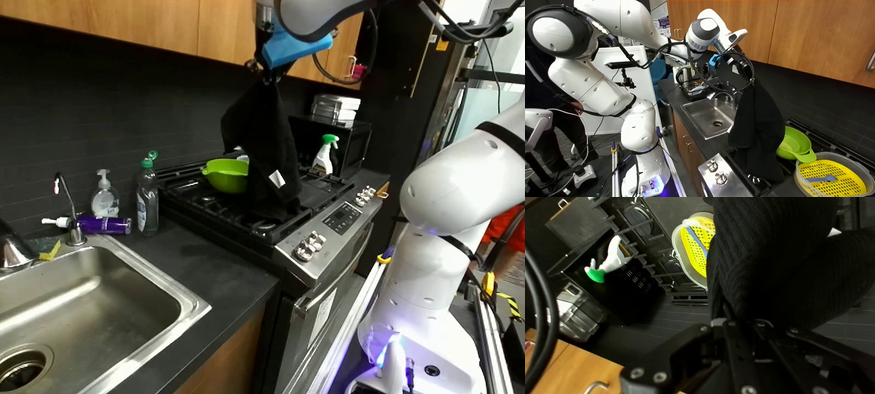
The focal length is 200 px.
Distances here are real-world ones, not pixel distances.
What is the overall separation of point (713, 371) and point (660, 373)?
2.3 cm

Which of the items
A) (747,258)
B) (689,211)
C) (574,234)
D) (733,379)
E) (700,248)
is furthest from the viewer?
(574,234)

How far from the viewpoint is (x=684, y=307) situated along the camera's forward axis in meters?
0.997

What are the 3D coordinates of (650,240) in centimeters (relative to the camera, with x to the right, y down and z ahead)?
(-18.5, -20.2, 74.8)

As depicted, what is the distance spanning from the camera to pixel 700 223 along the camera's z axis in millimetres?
490

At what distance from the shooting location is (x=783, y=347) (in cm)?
9.7

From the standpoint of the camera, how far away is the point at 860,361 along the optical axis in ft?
0.313

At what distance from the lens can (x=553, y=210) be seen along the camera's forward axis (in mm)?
1147

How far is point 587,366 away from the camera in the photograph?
54.9cm

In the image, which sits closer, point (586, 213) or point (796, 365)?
point (796, 365)

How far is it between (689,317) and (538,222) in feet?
3.268

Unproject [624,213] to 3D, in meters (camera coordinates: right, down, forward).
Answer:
(-0.261, -0.284, 0.693)

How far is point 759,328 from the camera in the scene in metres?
0.124

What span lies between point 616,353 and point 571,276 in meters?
0.458

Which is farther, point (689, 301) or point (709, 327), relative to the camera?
point (689, 301)

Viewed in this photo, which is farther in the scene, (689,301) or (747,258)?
(689,301)

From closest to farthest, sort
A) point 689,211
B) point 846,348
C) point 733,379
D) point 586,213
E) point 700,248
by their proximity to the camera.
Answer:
point 733,379, point 846,348, point 689,211, point 700,248, point 586,213

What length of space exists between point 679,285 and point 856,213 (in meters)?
0.663

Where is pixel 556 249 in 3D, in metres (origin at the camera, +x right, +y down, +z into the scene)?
(-0.851, -0.275, 1.192)

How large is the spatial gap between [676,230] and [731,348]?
19.01 inches

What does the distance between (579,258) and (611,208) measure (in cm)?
25.6

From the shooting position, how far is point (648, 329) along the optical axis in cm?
102.6

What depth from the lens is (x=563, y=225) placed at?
108.7cm
